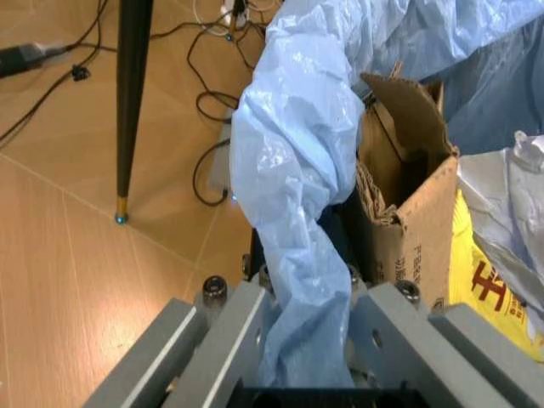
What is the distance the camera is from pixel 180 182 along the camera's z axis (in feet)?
2.820

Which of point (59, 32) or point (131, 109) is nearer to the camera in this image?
point (131, 109)

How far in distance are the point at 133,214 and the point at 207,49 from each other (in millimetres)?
623

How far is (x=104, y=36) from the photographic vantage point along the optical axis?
0.980 meters

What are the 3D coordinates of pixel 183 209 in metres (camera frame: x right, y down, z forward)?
(-0.262, 0.011, 0.828)

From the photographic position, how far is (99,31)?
98.1 centimetres

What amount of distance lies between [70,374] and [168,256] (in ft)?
0.932

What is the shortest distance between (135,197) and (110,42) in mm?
495

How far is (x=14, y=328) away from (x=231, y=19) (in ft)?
3.336

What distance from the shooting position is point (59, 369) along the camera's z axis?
0.597m

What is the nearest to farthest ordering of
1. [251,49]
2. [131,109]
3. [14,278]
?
[131,109], [14,278], [251,49]

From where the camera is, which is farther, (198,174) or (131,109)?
(198,174)

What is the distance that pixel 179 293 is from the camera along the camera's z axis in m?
0.734

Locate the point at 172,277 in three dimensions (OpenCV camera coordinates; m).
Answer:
(-0.264, 0.148, 0.745)

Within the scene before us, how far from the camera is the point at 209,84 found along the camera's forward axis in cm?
105.5

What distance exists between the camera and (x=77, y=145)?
0.797 meters

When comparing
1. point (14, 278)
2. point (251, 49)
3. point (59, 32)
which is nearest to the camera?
point (14, 278)

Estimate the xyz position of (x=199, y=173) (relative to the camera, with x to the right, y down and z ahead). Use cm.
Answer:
(-22.9, -7.5, 88.8)

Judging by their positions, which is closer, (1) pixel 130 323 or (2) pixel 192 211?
(1) pixel 130 323

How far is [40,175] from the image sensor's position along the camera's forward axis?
73.3 centimetres

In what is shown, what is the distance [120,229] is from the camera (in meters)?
0.746

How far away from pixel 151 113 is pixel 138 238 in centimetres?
34.5

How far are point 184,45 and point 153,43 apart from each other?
0.373ft
